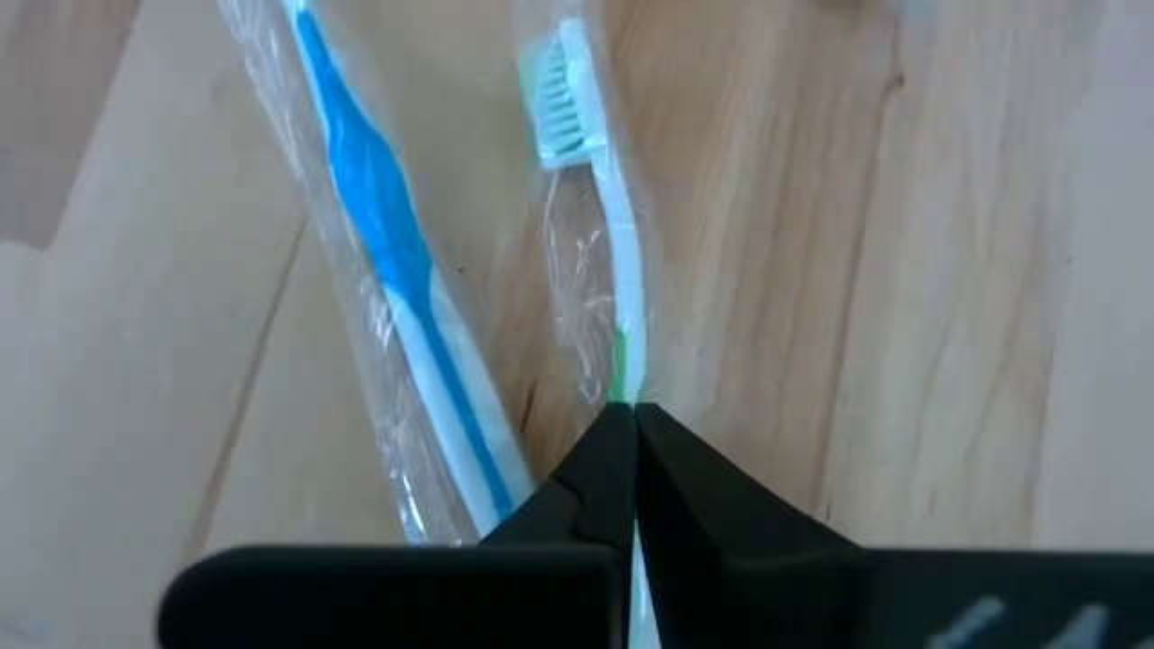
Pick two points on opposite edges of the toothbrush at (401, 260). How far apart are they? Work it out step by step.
Real size ≈ 1.2 cm
Edges: (375, 271), (428, 250)
Size in pixels = √((428 − 375)² + (271 − 250)²) = 57 px
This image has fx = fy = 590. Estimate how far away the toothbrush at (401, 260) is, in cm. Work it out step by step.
Depth = focal length × real size ÷ size in pixels = 590 × 1.2 ÷ 57 = 12.4 cm
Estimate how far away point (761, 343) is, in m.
0.130
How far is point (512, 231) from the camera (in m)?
0.125
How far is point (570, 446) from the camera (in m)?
0.122
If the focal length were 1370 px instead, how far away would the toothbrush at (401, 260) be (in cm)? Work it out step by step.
Depth = focal length × real size ÷ size in pixels = 1370 × 1.2 ÷ 57 = 28.8 cm
